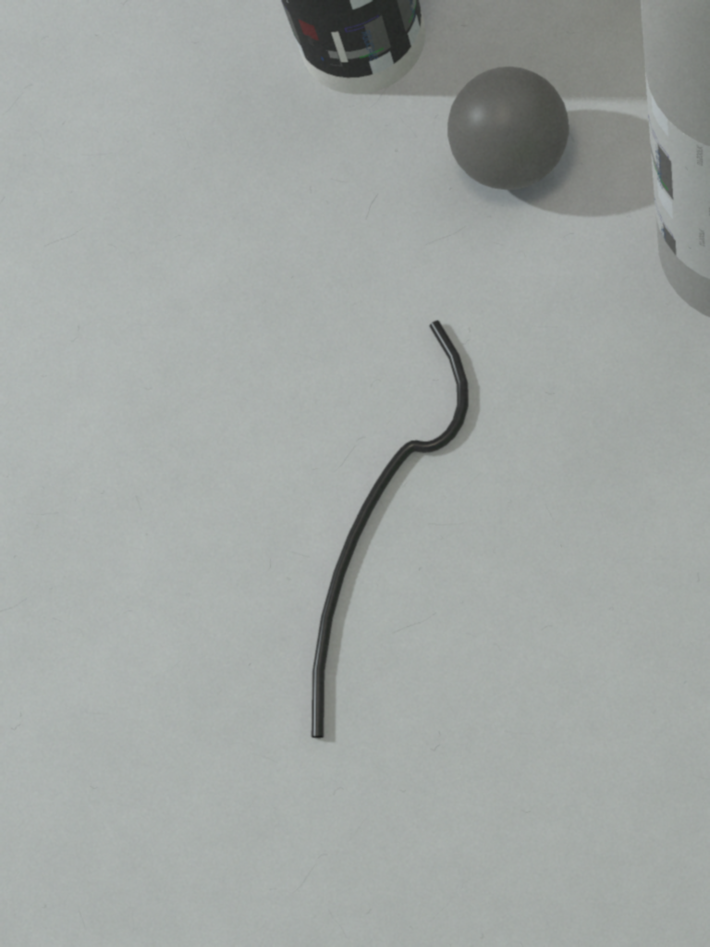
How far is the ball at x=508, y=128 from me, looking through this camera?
Its depth is about 87.0 cm.
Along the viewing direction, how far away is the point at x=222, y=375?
Close to 91.2 cm.
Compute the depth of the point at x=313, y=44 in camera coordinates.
Its depth is about 92.1 cm.
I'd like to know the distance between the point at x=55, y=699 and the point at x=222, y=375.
Around 17.1 cm.
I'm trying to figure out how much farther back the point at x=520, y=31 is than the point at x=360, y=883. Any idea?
Just about 13.4 cm.
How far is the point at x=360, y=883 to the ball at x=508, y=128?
Looks like 34.2 cm.
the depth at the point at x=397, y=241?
92.0 cm or so.
